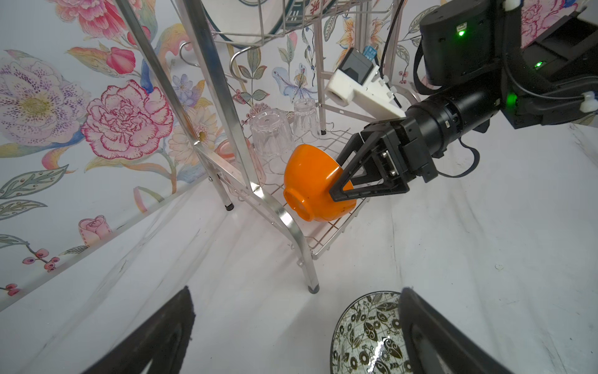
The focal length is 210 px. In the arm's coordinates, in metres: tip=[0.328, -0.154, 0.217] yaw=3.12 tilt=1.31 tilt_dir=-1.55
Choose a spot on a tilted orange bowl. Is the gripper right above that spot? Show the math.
Tilted orange bowl: pixel (307, 181)
Where the gripper would land: below the picture
Gap right in the picture ≈ 0.006 m
Gap up in the picture ≈ 0.161 m
Picture right, in the arm's axes = (cos(yaw), sin(yaw)) = (cos(3.12), sin(3.12)) = (-1.000, 0.022)
Picture up, in the arm's axes = (-sin(yaw), cos(yaw)) = (-0.022, -1.000)
Move = gap right × picture right + gap up × picture up = 0.006 × (-1.000, 0.022) + 0.161 × (-0.022, -1.000) = (-0.010, -0.161) m
Target = tip + move = (0.328, -0.154) + (-0.010, -0.161) = (0.318, -0.315) m
Distance to move = √((-0.010)² + (-0.161)²) = 0.161 m
Lined up (within 0.02 m)? 0.161 ≥ 0.02, so no
